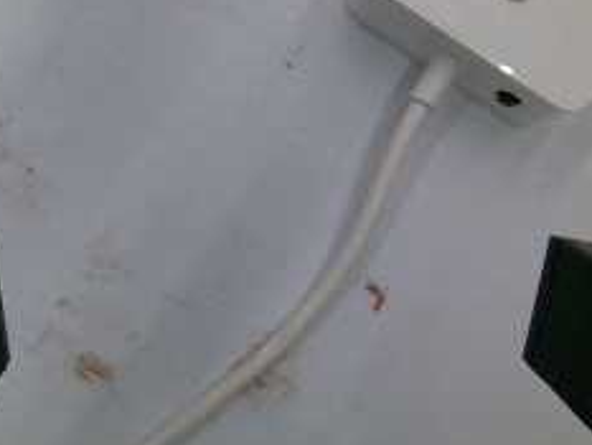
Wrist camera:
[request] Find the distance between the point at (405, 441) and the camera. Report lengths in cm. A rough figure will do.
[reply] 22 cm
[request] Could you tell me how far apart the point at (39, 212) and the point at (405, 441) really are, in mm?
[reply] 169 mm
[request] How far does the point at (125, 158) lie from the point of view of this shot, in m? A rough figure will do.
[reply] 0.20 m
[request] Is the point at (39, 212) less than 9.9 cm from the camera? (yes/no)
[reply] no
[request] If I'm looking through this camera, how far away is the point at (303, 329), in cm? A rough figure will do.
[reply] 21 cm
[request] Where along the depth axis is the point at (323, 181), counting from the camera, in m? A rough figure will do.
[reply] 0.21 m
